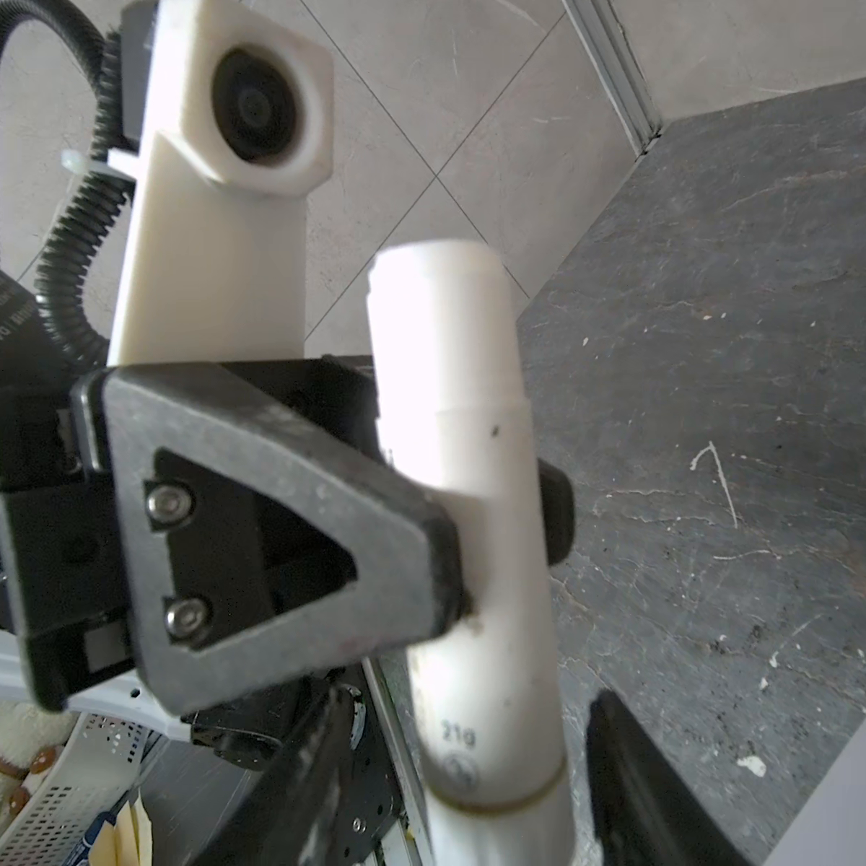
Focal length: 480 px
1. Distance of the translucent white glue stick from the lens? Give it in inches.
approx. 2.7 inches
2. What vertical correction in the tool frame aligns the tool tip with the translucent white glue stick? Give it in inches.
up 2.4 inches
